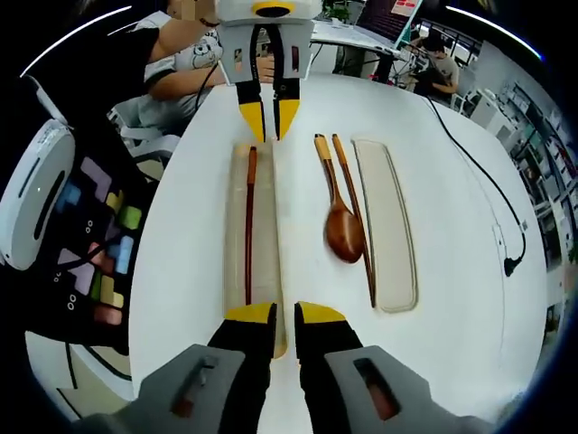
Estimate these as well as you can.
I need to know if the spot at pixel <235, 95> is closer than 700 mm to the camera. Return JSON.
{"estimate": true}
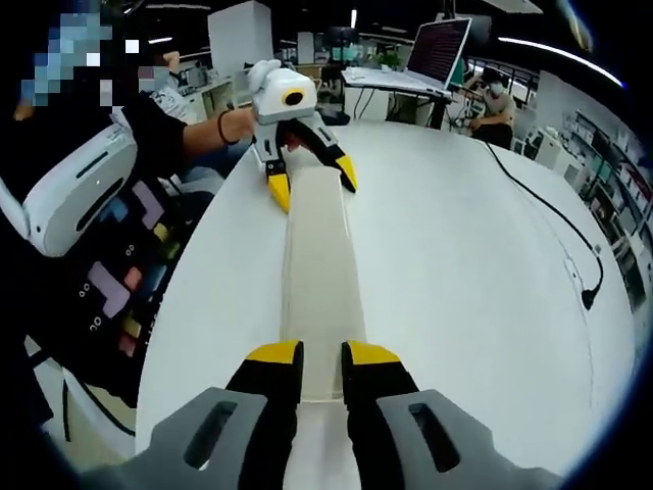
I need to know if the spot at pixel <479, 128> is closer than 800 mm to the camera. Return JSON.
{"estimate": false}
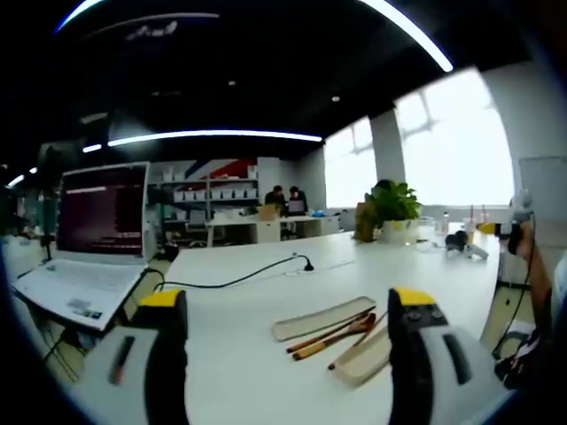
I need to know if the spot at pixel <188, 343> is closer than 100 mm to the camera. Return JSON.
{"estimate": false}
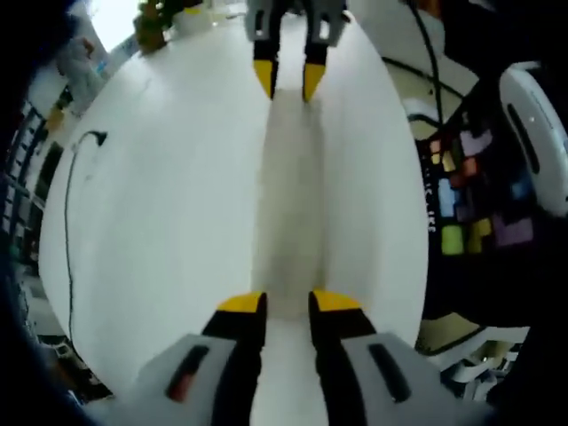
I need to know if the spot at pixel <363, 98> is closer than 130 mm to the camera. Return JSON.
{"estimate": false}
